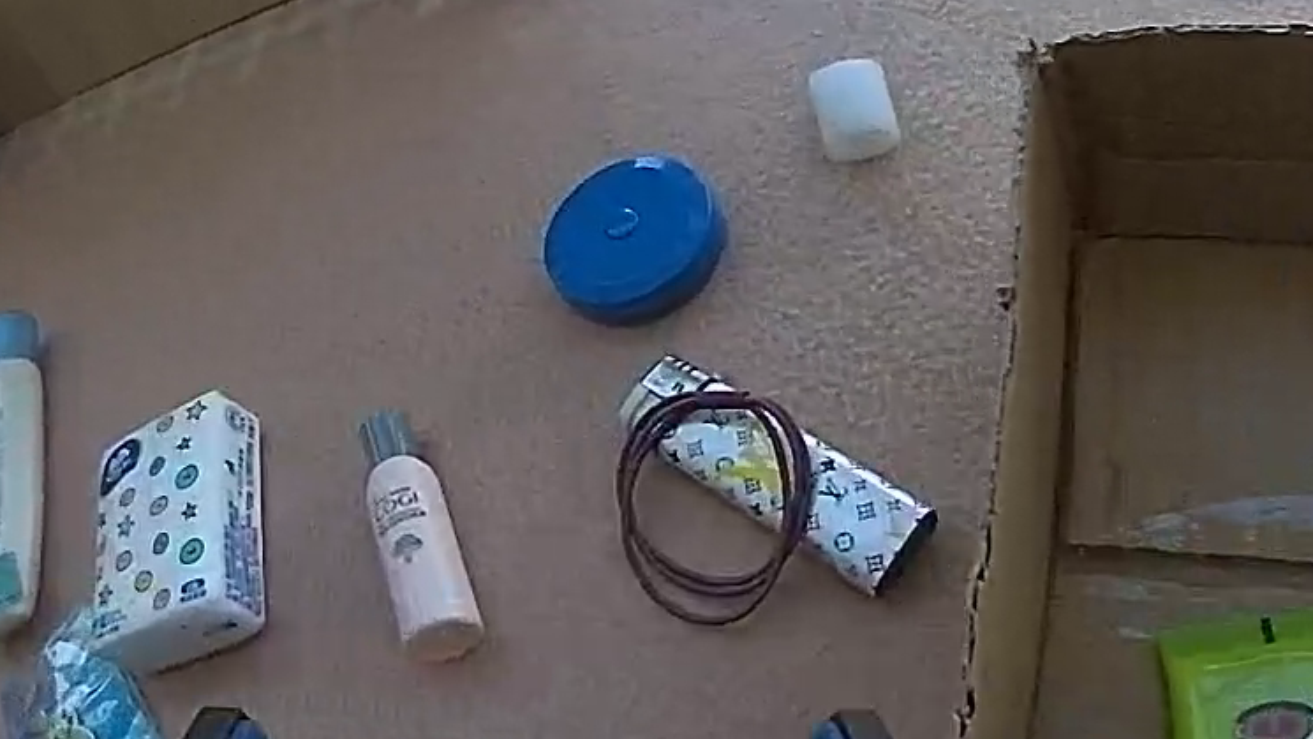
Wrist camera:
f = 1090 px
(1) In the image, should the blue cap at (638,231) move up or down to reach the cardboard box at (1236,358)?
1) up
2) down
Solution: 2) down
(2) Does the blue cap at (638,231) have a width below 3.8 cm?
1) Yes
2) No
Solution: 2) No
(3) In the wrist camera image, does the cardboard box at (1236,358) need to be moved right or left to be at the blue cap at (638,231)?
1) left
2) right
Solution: 1) left
